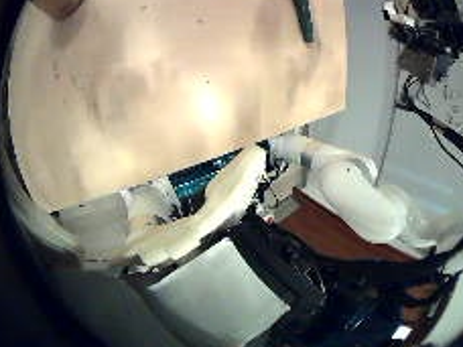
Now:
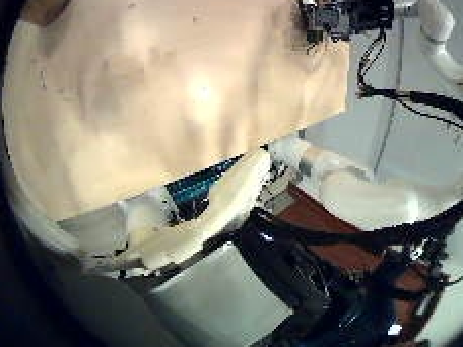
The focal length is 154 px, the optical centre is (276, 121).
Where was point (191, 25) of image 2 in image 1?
[197, 26]
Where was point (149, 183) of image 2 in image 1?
[150, 175]
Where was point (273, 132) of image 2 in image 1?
[271, 129]
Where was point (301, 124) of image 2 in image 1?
[300, 121]
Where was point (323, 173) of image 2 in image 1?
[323, 167]
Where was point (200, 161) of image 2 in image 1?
[200, 154]
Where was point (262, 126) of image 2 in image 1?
[261, 123]
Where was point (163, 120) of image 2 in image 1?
[167, 113]
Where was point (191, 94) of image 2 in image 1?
[194, 89]
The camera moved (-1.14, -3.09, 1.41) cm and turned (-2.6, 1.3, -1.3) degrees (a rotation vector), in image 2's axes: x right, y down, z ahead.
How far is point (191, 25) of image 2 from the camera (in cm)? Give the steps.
In image 1: (197, 26)
Lens distortion: too large to triangulate
Depth by eye ≈ 23.0 cm
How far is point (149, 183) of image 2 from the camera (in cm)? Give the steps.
In image 1: (150, 175)
Lens distortion: too large to triangulate
Depth by eye ≈ 24.8 cm
